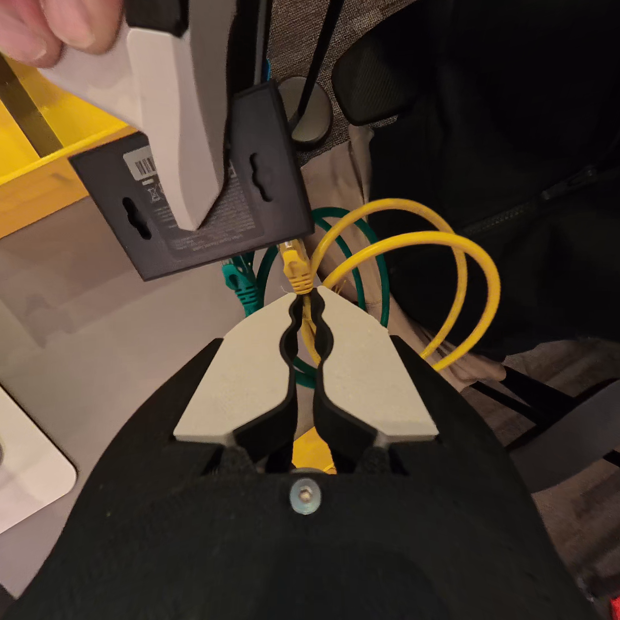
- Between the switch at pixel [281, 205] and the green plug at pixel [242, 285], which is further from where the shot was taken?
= green plug
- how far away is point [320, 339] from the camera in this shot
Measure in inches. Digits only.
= 3.9
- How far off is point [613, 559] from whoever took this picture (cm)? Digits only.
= 161.7
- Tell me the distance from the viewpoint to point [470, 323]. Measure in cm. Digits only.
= 31.8
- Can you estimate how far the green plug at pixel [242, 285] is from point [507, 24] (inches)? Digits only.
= 9.8
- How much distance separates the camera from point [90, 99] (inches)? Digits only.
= 3.2
